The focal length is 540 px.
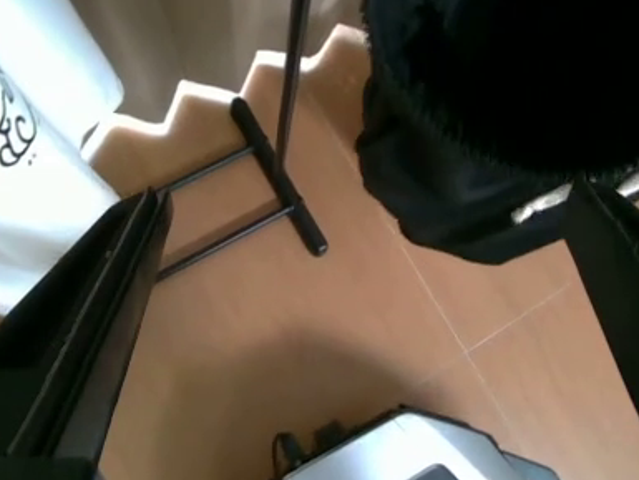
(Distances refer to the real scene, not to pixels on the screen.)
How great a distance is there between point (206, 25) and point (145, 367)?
0.68m

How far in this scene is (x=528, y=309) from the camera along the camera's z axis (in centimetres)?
121.8

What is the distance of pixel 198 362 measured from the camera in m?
1.11

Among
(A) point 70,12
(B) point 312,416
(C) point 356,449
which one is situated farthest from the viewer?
(B) point 312,416

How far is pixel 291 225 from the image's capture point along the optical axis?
47.79 inches

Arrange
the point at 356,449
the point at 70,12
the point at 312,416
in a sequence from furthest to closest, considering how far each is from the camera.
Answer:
the point at 312,416
the point at 356,449
the point at 70,12

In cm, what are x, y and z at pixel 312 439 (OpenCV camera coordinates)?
(-1.5, 39.8, 109.0)

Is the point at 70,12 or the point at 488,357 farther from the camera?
the point at 488,357

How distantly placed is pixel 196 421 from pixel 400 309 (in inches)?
18.95

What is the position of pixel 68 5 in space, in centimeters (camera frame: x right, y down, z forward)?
(-31.3, -29.2, 66.1)

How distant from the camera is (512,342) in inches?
46.91

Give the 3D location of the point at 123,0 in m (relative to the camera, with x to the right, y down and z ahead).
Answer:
(-0.304, -0.371, 0.821)

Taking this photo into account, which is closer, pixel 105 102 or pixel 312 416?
pixel 105 102

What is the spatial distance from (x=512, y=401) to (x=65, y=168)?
97.6 cm

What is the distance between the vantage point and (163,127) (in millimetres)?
1222

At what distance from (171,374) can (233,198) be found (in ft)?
1.29

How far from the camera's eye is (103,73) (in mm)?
806

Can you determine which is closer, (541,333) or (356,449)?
(356,449)

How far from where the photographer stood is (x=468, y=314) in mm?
1200

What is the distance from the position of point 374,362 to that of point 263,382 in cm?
23.6

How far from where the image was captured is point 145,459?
41.21 inches

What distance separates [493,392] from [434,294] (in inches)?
9.50

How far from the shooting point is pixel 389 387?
1135 mm
